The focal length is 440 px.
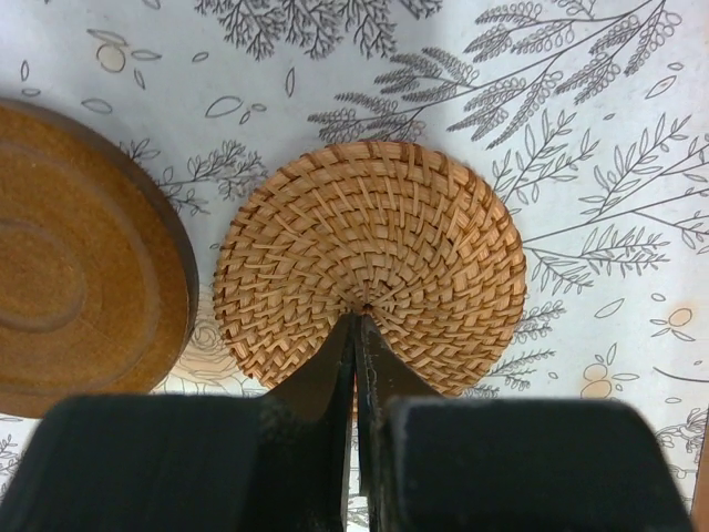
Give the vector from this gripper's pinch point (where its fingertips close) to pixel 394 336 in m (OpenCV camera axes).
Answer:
(0.014, 0.005, 0.006)

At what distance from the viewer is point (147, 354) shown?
14.6 cm

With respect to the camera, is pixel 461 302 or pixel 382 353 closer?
pixel 382 353

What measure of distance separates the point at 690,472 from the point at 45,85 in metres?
0.293

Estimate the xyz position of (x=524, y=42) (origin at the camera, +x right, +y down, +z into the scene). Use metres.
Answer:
(0.047, -0.065, 0.122)

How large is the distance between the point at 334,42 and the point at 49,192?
0.302 ft

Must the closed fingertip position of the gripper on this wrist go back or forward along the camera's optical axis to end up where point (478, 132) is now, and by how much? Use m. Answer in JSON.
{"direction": "back", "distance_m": 0.018}

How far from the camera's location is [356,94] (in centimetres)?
12.6

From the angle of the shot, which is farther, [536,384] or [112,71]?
[536,384]

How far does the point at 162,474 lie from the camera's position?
0.100 feet

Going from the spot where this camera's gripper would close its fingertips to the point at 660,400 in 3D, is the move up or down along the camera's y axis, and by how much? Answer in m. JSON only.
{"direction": "down", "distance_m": 0.036}

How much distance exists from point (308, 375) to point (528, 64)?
0.349 ft

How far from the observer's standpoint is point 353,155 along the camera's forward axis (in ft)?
0.425

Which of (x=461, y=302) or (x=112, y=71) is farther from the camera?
(x=461, y=302)

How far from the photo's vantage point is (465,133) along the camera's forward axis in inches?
5.18

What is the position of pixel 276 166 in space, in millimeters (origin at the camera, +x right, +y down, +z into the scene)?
(-25, -32, 133)

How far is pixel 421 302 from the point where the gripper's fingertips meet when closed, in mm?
24

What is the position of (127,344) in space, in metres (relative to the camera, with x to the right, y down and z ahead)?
(-0.078, 0.025, 0.145)

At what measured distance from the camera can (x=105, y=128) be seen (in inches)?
4.98

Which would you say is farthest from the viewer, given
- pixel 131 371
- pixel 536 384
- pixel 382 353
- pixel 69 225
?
pixel 536 384

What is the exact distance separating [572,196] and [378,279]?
0.069 meters

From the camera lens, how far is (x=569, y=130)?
0.435ft

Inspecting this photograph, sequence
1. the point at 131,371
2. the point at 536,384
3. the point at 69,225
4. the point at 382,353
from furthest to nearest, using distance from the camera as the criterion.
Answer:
1. the point at 536,384
2. the point at 131,371
3. the point at 69,225
4. the point at 382,353

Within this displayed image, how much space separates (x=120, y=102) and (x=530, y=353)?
16.3 cm

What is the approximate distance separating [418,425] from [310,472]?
2.3cm

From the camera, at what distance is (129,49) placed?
0.118 metres

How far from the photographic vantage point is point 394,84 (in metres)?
0.125
